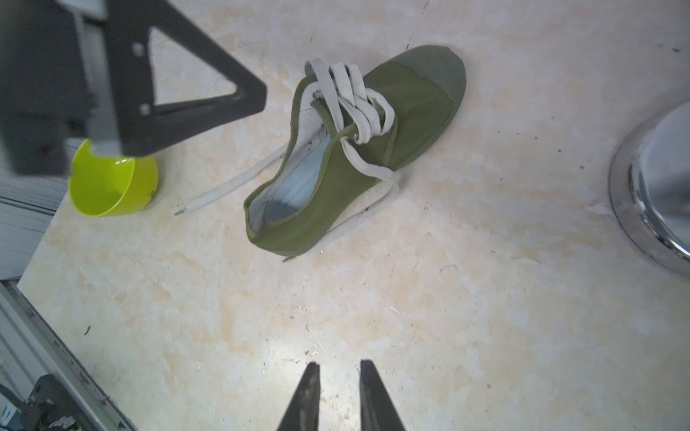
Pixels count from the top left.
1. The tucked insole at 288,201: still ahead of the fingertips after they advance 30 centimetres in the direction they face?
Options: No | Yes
No
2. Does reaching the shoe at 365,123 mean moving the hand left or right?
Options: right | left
right
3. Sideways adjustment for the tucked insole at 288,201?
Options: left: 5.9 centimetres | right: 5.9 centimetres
left: 5.9 centimetres
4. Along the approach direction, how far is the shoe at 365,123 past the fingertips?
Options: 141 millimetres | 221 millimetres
141 millimetres
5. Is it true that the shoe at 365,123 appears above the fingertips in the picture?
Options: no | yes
yes
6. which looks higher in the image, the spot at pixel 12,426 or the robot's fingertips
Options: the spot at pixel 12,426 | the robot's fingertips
the robot's fingertips
